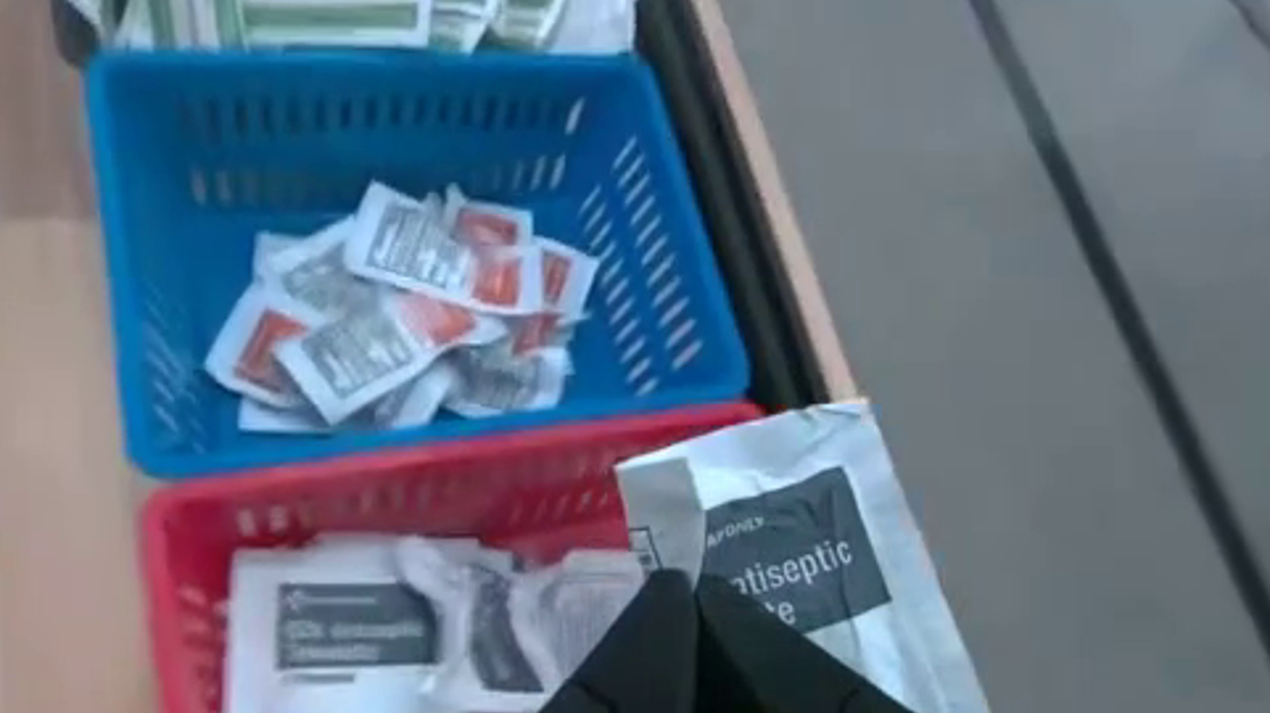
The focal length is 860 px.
If an object at the centre and the packet near column 381, row 341 were listed from right to left, would the packet near column 381, row 341 be listed before or after the centre object?
after
If the blue bin near column 246, row 141 is the target, which direction of camera turn would correct the aim, left or right?
left
